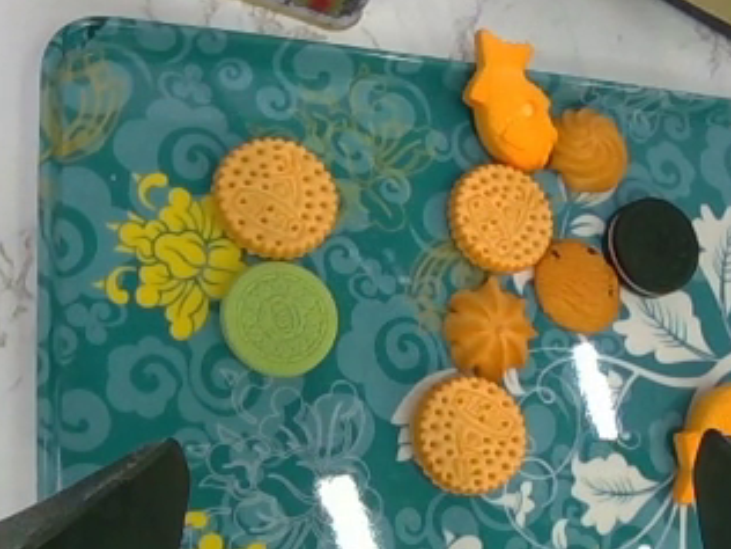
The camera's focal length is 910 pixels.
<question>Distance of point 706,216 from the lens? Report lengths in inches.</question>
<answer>Depth: 17.2 in.</answer>
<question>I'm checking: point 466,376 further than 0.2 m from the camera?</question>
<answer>Yes.</answer>
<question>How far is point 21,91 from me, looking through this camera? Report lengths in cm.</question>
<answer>It's 35.4 cm away.</answer>
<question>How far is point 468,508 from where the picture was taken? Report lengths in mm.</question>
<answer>I'd say 360 mm.</answer>
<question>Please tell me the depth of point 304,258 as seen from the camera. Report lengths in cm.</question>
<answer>Maybe 36.6 cm.</answer>
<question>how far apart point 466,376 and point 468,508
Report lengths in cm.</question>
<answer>Approximately 5.4 cm.</answer>
